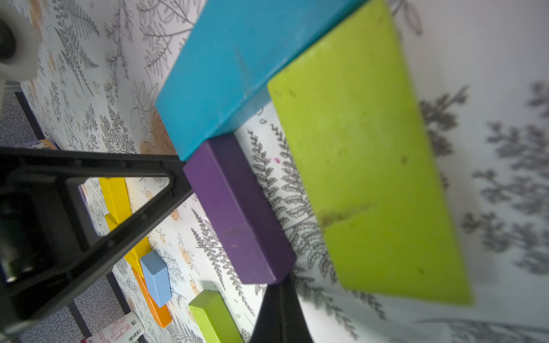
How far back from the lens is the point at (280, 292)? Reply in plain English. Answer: Measured from the camera, the point at (280, 292) is 3.1 in away.
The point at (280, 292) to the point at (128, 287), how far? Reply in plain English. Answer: Measured point to point, the point at (280, 292) and the point at (128, 287) are 21.7 in apart.
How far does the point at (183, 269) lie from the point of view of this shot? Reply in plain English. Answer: The range from the camera to the point at (183, 269) is 7.2 in.
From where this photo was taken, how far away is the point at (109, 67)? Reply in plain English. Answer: The point at (109, 67) appears at a camera distance of 5.7 in.
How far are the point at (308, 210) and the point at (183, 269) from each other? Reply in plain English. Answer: Going straight from the point at (308, 210) to the point at (183, 269) covers 6.5 in.
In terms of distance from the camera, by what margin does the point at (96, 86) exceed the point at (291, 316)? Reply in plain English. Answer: Depth-wise, the point at (96, 86) exceeds the point at (291, 316) by 4.1 in.
